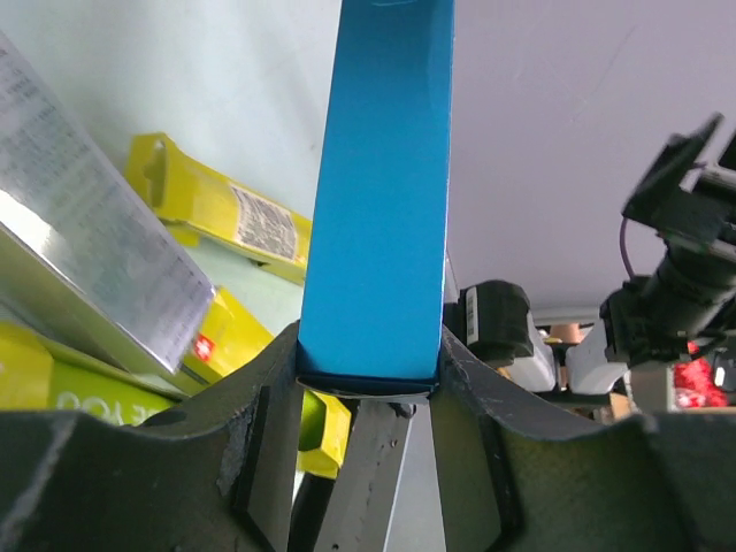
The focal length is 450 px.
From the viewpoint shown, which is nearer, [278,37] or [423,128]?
[423,128]

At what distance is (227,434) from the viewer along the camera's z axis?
0.068 meters

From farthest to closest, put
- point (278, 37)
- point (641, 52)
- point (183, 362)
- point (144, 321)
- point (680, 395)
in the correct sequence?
point (680, 395) > point (641, 52) > point (278, 37) > point (183, 362) > point (144, 321)

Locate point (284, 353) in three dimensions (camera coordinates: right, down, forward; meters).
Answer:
(-0.022, 0.019, 0.114)

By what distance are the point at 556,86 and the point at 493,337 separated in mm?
391

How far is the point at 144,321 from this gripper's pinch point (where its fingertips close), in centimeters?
8.3

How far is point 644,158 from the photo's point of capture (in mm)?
646

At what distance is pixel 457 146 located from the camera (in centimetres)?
70.4

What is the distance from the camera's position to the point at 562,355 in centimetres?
63.9

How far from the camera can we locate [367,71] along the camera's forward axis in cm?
14.4

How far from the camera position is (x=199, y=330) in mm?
192

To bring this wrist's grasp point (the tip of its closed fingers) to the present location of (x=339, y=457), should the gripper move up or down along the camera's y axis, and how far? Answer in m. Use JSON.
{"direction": "down", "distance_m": 0.100}

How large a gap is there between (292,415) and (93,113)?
0.163m

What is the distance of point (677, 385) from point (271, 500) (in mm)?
4705

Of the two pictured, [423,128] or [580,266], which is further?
[580,266]

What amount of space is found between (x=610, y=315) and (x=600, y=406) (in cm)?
19.3

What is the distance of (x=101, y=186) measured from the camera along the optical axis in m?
0.154

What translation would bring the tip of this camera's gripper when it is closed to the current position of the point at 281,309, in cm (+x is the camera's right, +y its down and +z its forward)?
(-6.0, 0.3, 15.7)

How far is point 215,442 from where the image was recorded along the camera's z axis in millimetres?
63

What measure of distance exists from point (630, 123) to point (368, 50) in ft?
2.021

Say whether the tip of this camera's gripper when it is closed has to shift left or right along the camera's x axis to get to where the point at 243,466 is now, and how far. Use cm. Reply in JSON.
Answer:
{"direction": "left", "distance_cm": 2.0}

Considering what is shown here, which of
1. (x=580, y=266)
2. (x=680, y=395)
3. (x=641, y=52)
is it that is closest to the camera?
(x=641, y=52)

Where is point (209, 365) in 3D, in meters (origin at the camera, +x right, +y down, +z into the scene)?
(-0.071, 0.037, 0.196)

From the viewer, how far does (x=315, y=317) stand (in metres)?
0.125

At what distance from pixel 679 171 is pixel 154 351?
0.327 meters

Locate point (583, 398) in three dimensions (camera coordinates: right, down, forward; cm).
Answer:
(29.1, 16.4, 61.4)

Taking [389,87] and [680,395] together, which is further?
[680,395]
